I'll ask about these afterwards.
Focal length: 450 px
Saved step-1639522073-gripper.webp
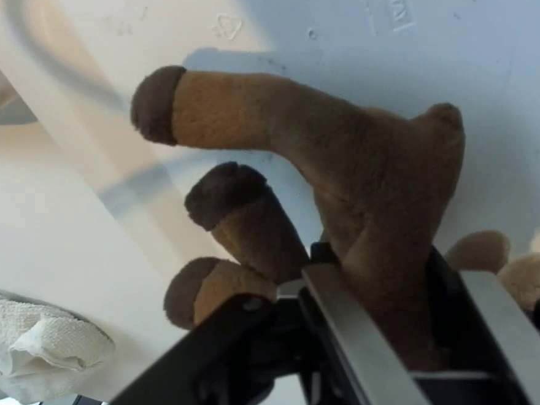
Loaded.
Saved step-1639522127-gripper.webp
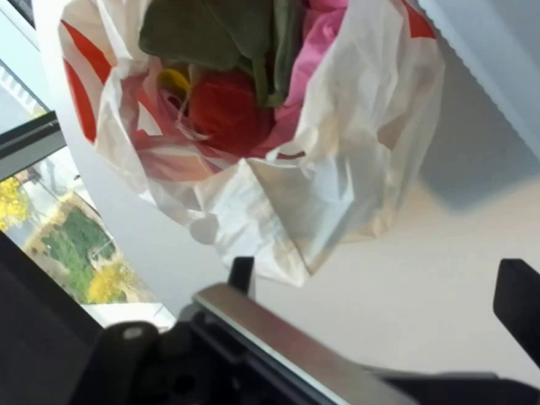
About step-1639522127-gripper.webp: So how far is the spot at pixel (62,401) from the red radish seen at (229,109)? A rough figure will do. 956 millimeters
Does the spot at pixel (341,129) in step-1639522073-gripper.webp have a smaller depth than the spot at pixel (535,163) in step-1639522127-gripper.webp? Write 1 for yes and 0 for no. 1
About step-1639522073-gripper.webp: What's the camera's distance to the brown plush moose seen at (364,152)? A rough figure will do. 124 millimeters
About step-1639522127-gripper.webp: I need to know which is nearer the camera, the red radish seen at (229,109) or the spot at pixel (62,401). the red radish seen at (229,109)
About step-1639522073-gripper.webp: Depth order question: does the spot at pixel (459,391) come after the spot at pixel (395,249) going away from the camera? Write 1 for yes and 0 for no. 0
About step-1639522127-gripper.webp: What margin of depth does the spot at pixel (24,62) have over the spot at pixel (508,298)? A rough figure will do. 1341 millimeters
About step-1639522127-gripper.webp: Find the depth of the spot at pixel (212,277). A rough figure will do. 596 millimeters
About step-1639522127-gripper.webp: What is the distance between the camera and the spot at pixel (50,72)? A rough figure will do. 537 millimeters
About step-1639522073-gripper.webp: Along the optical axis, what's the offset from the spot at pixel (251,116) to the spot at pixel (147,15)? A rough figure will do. 53 millimeters
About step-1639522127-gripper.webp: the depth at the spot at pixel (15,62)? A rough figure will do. 1507 millimeters
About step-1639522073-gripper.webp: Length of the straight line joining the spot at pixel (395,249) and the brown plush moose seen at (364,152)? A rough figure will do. 30 millimeters
